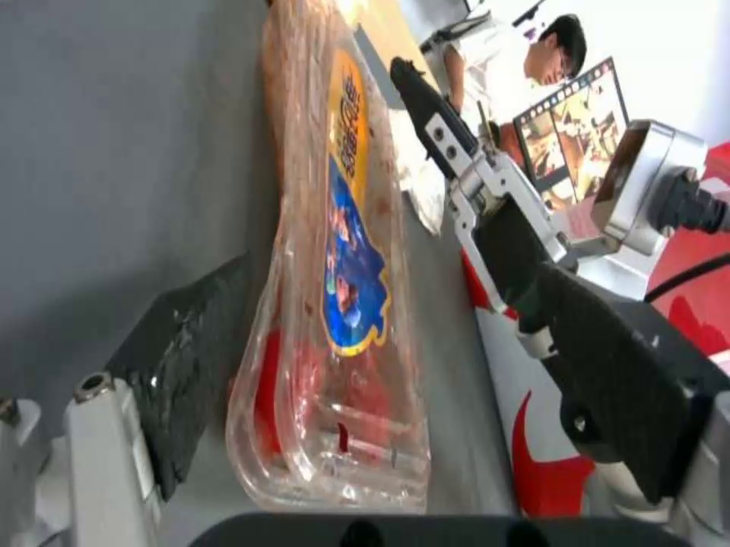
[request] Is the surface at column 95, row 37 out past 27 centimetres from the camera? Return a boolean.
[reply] false
